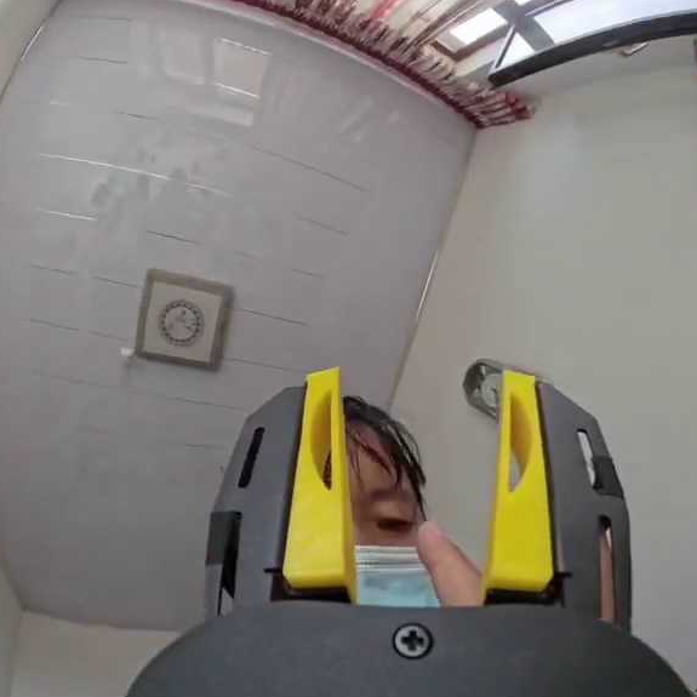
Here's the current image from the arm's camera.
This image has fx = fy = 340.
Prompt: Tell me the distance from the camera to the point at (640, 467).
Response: 3 ft

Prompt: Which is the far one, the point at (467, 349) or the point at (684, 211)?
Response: the point at (467, 349)

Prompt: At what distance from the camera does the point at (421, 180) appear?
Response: 8 ft

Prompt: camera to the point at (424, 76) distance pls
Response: 6 ft

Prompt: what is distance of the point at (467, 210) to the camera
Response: 8 ft

